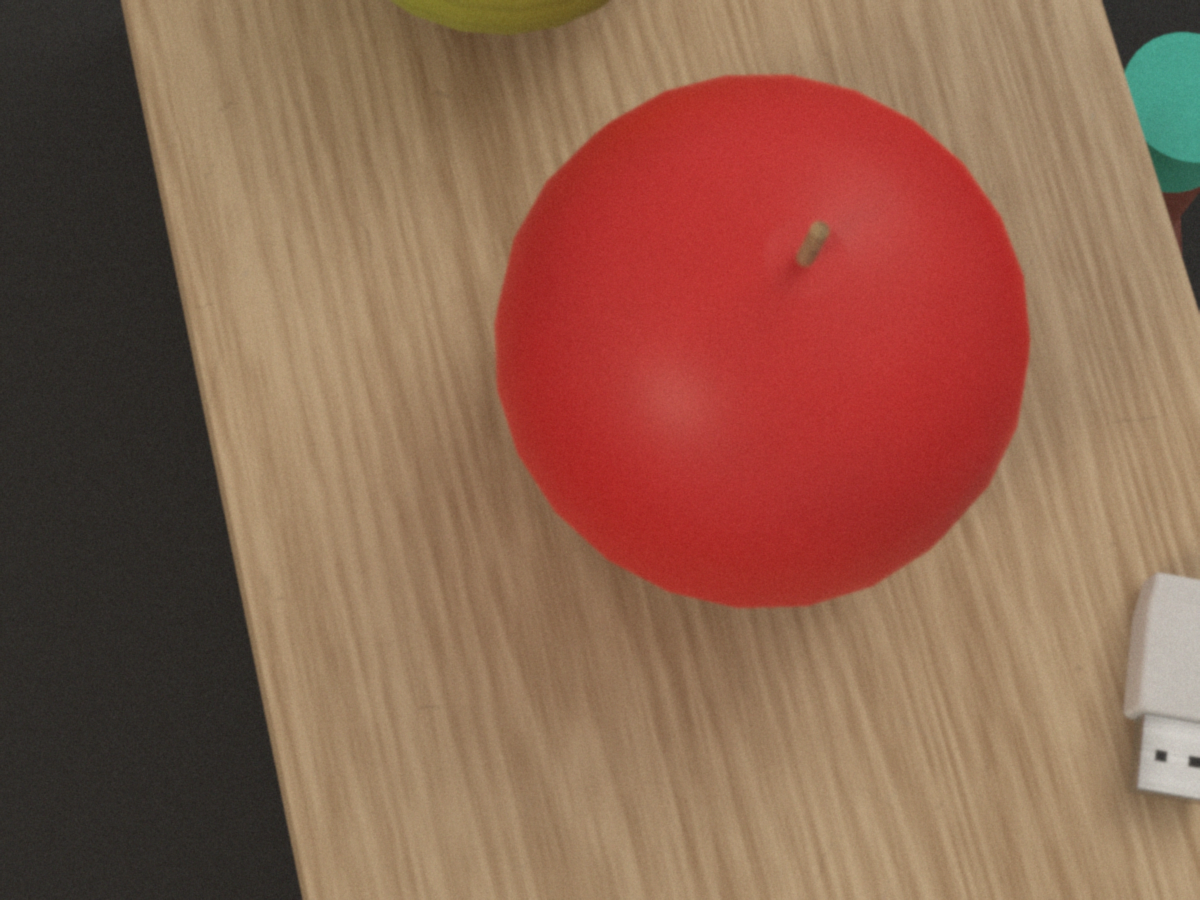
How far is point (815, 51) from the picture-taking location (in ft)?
1.33

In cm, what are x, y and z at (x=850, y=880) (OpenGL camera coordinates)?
(3.8, -6.6, -36.7)

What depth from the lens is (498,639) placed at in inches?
14.64

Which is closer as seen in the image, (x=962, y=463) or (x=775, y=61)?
(x=962, y=463)

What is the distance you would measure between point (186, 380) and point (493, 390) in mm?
345

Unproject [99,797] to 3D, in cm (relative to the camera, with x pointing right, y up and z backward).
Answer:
(-14.1, -9.8, -67.6)

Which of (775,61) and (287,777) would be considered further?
(775,61)

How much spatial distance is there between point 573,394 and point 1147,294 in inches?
4.77

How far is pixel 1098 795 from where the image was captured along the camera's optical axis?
375 millimetres

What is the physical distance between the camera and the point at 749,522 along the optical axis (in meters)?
0.32

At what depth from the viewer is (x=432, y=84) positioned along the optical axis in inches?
15.58

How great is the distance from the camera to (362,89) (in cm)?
39.4

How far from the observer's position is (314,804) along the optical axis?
362 mm

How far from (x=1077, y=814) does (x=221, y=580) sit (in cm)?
37.1

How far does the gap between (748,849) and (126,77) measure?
0.44m

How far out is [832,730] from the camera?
1.225 feet

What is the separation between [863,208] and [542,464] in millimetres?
58

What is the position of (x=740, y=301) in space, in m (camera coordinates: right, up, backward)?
(0.018, 0.019, -0.316)

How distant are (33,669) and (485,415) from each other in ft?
1.12

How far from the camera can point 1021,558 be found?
15.12 inches

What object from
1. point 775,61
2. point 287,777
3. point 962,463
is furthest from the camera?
point 775,61

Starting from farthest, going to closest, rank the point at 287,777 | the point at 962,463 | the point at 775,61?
the point at 775,61 > the point at 287,777 > the point at 962,463
